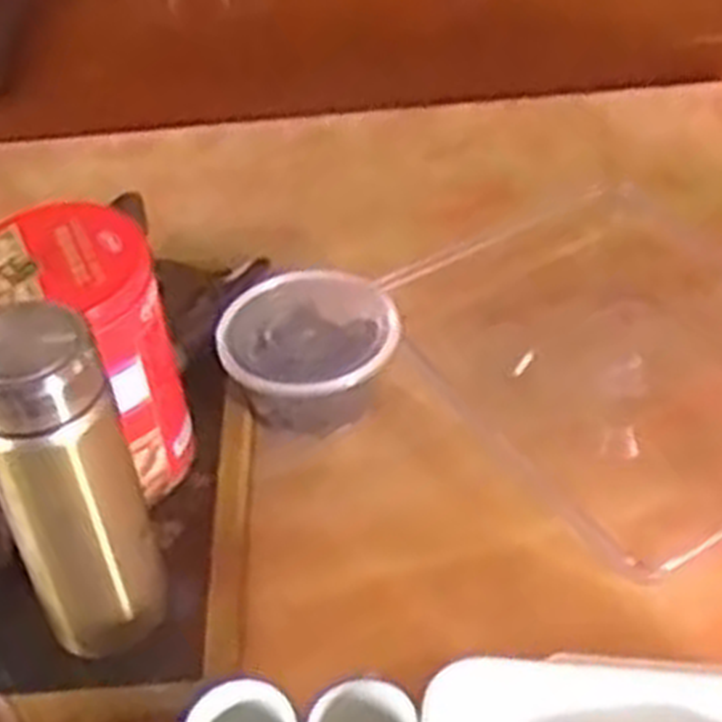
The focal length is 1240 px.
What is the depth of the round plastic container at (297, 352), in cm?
78.7
